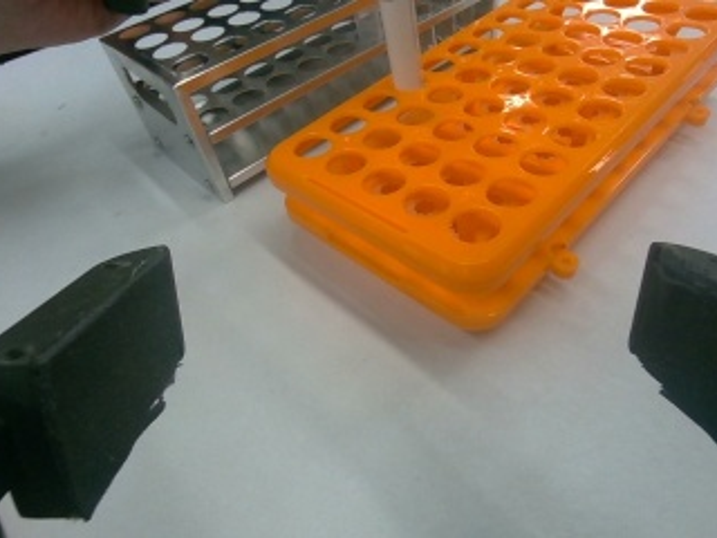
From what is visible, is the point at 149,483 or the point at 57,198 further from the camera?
the point at 57,198

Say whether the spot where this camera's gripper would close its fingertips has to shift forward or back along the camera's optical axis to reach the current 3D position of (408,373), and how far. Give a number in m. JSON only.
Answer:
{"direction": "forward", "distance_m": 0.080}

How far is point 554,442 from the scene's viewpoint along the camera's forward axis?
6.50 inches

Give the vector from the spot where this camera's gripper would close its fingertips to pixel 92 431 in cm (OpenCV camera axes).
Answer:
(-4.9, 1.6, -4.4)

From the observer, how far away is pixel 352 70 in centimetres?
29.7

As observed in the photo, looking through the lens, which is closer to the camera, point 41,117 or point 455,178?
point 455,178

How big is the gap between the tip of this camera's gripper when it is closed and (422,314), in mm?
100

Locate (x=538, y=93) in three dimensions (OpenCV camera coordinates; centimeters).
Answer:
(8.5, -8.3, 22.6)

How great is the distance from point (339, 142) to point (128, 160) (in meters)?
0.186

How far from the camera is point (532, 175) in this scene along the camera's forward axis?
185mm

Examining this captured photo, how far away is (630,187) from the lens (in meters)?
0.243

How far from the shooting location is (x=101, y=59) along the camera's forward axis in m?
0.462

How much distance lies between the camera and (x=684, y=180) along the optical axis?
0.242 metres

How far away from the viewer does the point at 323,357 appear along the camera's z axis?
0.203m

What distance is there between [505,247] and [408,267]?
0.117 ft

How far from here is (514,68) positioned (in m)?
0.242

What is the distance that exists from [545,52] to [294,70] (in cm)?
13.8

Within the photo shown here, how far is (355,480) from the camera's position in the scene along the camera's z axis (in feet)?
0.547

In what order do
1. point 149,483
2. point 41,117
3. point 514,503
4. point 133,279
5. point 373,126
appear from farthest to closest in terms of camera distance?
point 41,117 > point 373,126 > point 149,483 > point 514,503 > point 133,279

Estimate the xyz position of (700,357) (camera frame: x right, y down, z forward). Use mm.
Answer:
(52, 14, 72)

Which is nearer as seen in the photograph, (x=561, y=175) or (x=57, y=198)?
(x=561, y=175)

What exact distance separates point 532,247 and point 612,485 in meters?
0.081

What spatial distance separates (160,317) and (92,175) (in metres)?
0.289

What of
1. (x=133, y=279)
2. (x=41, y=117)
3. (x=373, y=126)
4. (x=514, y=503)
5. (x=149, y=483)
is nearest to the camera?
(x=133, y=279)

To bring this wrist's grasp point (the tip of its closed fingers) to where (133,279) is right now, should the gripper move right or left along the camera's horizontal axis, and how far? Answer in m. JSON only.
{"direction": "left", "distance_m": 0.047}

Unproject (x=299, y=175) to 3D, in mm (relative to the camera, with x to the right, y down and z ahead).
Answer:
(-25, -40, 209)

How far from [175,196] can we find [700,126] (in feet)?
1.006
